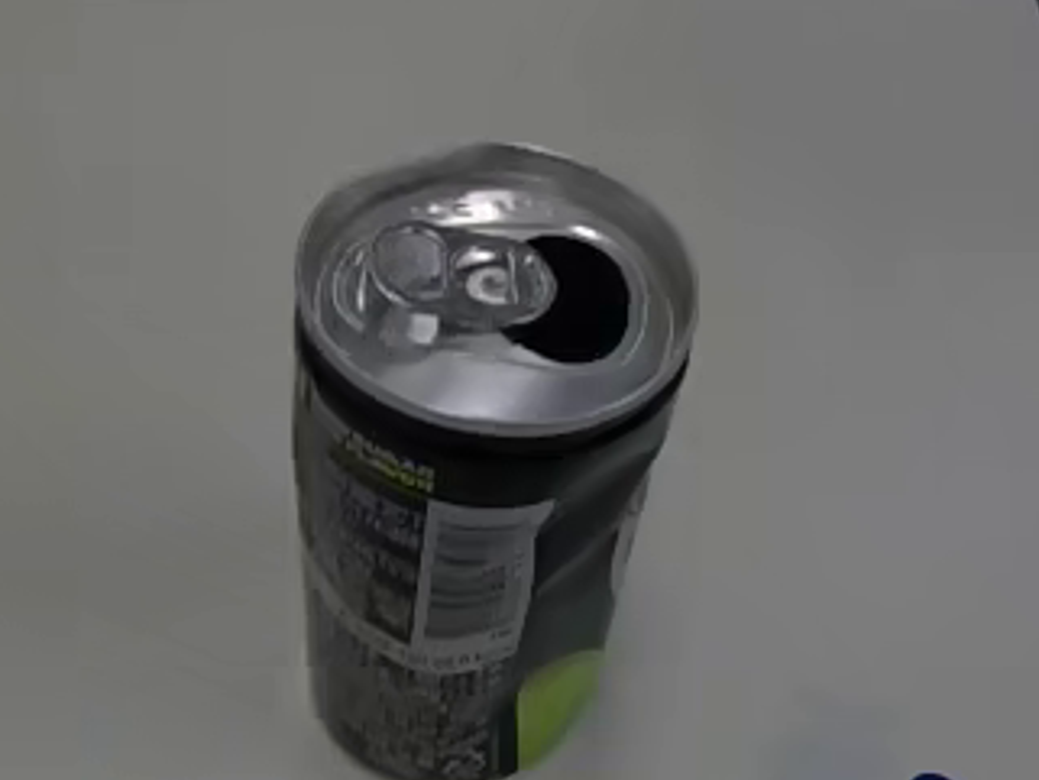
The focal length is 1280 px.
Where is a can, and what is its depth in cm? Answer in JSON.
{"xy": [483, 399], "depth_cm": 15.3}
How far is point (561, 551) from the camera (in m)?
0.173
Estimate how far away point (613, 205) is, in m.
0.174
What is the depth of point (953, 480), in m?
0.280
